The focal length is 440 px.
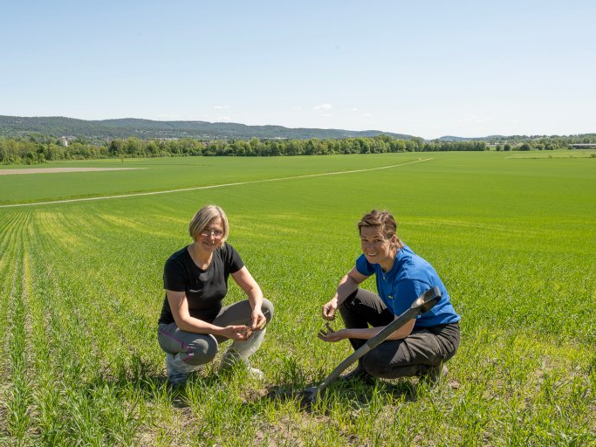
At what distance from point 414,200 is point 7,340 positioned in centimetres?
4354

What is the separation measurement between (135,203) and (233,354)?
139ft

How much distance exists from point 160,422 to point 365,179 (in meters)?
67.4

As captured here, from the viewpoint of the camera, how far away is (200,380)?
4.59 m

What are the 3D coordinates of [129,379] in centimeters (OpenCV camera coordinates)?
(-188, 174, 488)

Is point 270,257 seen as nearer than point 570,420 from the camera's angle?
No

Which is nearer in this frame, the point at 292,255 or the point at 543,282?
the point at 543,282

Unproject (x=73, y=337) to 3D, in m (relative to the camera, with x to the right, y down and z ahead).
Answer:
(-3.10, 1.57, 6.03)

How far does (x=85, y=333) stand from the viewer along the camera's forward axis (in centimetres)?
661

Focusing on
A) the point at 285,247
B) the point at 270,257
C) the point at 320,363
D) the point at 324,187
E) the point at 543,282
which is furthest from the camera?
the point at 324,187

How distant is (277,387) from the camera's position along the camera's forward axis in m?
4.75

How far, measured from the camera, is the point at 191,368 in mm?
4725

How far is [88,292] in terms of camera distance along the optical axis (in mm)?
9617

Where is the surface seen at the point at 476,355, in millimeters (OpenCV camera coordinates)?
(2175, 1617, 5433)

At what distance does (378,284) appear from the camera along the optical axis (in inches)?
185

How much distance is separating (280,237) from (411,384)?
20050mm

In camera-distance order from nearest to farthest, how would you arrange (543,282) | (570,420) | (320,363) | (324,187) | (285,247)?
(570,420)
(320,363)
(543,282)
(285,247)
(324,187)

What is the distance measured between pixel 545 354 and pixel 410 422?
112 inches

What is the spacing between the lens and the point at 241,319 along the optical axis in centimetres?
503

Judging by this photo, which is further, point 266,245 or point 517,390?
point 266,245

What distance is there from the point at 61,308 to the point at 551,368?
7.92 metres

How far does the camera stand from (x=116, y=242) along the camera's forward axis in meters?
21.5

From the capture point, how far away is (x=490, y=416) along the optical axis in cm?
380
